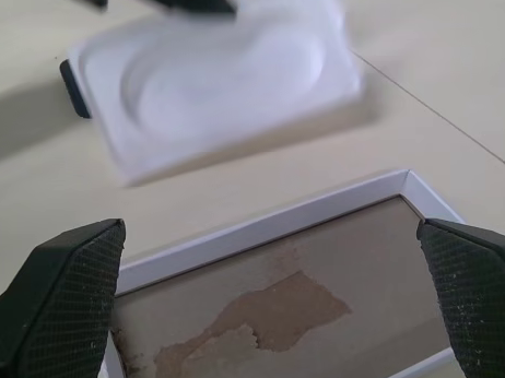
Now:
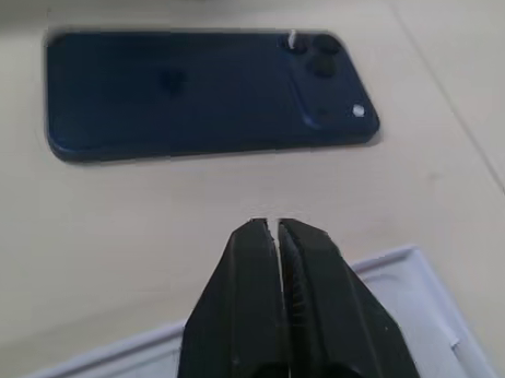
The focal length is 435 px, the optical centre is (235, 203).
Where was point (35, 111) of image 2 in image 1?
[67, 115]
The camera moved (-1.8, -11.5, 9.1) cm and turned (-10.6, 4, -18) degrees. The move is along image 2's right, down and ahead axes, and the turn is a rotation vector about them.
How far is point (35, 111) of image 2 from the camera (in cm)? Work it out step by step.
Match in image 1: (67, 115)
Lens distortion: small
With the camera's turn undone = (67, 115) rotated by (10.6, -4, 18) degrees = (71, -35)
Disparity in y = -35 - 111 = -146 px
Pixels from centre = -35 - 203 = -238 px
Depth = (focal length * move down - pixels from centre * move ahead) / disparity = (435 * (-11.5) - (-238) * 9.1) / (-146) = (-5002.5 - (-2165.8)) / (-146) = -2836.7 / (-146) = 19.4 cm
